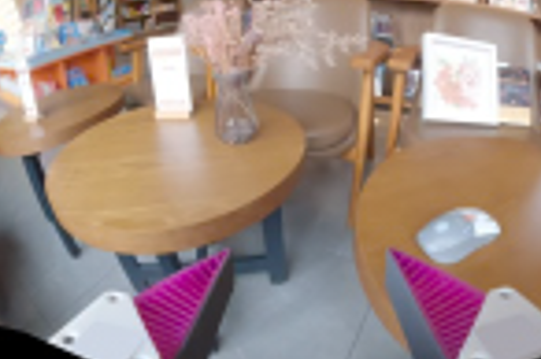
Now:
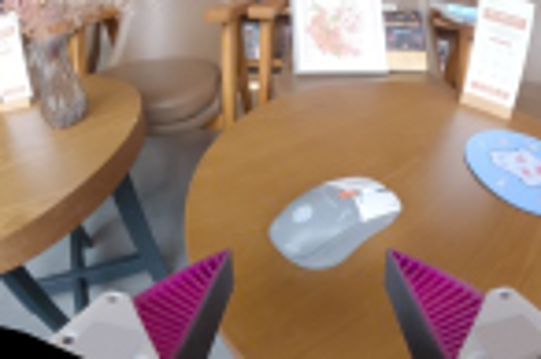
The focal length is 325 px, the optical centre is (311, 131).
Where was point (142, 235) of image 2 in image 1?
[273, 239]
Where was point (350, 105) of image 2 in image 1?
[469, 155]
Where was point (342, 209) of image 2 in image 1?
[464, 226]
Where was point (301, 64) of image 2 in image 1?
[428, 113]
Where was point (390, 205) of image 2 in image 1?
[494, 228]
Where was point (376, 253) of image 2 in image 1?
[480, 259]
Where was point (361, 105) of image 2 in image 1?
[477, 155]
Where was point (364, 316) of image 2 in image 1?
hidden
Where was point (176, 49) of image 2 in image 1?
[313, 84]
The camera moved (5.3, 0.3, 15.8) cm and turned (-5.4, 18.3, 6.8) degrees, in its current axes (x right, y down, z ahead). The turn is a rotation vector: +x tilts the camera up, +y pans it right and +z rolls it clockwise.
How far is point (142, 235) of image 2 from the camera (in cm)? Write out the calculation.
In image 1: (273, 239)
Lens distortion: too large to triangulate
Depth by eye ≈ 63.9 cm
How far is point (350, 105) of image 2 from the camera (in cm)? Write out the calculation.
In image 1: (469, 155)
Lens distortion: too large to triangulate
Depth by eye ≈ 52.7 cm
